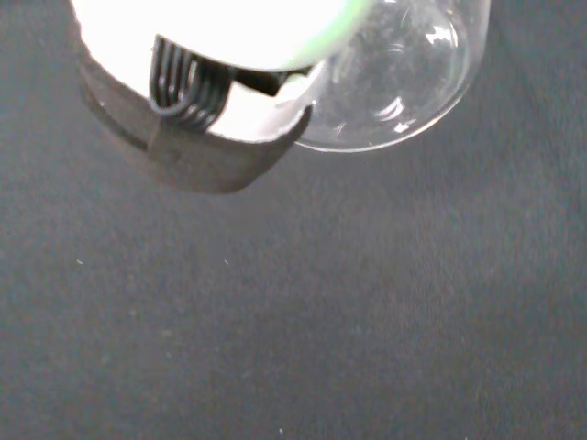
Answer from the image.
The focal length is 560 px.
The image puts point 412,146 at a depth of 233 mm.
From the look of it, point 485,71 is 252 mm from the camera.
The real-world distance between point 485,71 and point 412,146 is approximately 54 mm.
